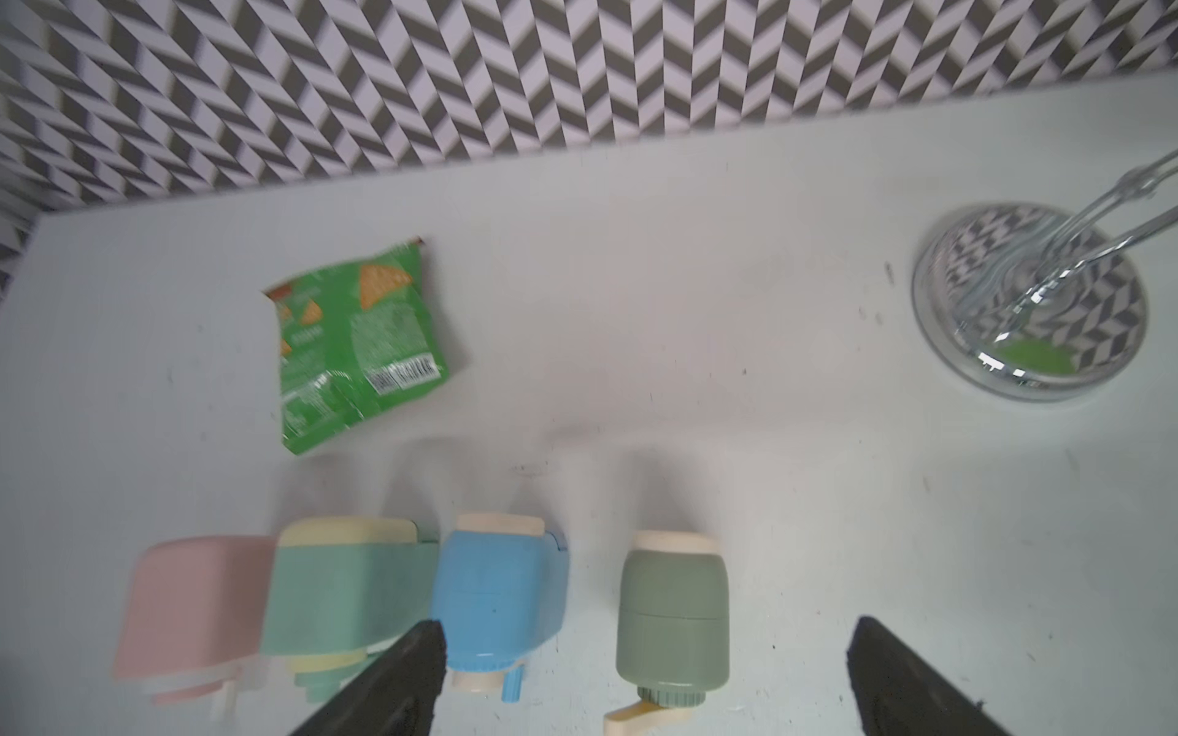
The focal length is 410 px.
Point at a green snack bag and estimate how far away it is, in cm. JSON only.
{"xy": [362, 356], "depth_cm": 29.3}
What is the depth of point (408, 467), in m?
0.310
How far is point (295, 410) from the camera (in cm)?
29.4
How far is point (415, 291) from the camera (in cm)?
32.6
